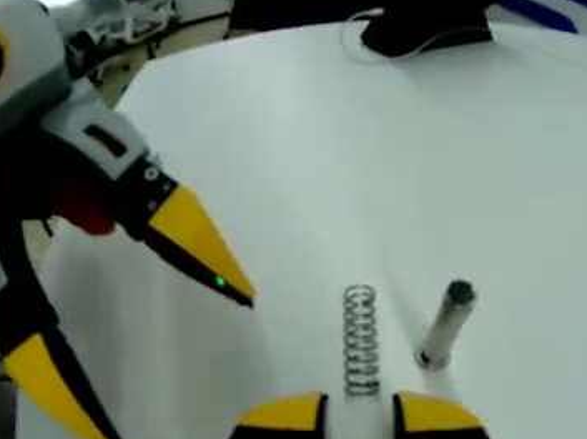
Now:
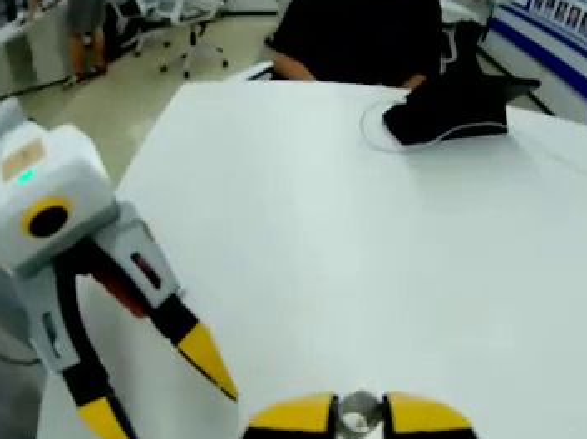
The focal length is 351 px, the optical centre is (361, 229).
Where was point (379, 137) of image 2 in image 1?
[361, 51]
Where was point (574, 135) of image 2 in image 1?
[559, 39]
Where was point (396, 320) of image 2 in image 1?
[436, 202]
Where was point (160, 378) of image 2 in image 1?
[146, 336]
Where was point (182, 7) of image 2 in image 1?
[133, 24]
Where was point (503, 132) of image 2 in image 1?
[486, 37]
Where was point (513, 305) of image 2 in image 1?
[559, 173]
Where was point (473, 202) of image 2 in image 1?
[479, 90]
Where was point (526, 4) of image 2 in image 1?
out of view
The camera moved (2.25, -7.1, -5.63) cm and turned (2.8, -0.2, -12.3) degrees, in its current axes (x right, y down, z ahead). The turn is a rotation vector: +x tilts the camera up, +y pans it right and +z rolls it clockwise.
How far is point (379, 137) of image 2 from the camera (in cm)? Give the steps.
In image 1: (361, 51)
Lens distortion: too large to triangulate
Depth ≈ 48.0 cm
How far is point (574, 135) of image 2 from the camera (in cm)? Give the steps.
In image 1: (559, 39)
Lens distortion: too large to triangulate
Depth ≈ 64.3 cm
